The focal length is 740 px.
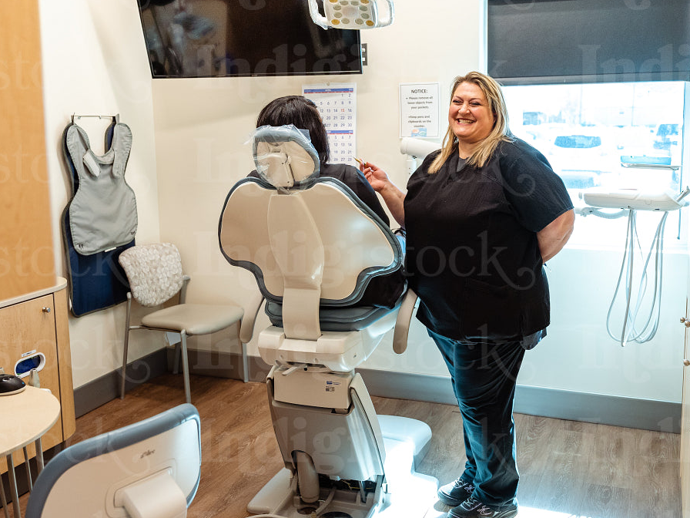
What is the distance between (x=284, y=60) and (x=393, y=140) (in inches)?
26.4

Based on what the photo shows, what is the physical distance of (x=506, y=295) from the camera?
2.45 metres

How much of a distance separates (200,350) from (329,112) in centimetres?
159

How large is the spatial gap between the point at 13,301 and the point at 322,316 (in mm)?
1193

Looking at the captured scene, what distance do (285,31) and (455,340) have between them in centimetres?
184

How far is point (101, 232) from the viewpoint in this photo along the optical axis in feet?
12.2

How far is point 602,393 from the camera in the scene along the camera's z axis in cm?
350

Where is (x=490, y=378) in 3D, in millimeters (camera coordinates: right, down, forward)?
(499, 406, 2548)

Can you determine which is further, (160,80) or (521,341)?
(160,80)

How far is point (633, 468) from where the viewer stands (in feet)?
10.0

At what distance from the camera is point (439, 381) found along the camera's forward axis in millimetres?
3823

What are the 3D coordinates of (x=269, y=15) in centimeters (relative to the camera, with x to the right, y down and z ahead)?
(-36, -118, 354)

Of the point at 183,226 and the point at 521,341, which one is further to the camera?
the point at 183,226

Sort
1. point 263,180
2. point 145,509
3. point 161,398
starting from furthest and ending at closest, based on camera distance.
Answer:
point 161,398 > point 263,180 > point 145,509

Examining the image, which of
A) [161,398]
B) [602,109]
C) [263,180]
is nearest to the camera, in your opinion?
[263,180]

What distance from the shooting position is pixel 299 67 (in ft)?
11.9

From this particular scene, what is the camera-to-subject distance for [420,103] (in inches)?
141

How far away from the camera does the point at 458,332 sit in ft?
8.24

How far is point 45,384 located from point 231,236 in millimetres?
1122

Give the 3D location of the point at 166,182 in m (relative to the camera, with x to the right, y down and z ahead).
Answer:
(-1.01, -0.44, 4.23)

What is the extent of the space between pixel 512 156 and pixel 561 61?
3.83 feet

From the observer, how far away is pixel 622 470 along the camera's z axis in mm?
3033

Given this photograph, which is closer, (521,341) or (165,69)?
(521,341)
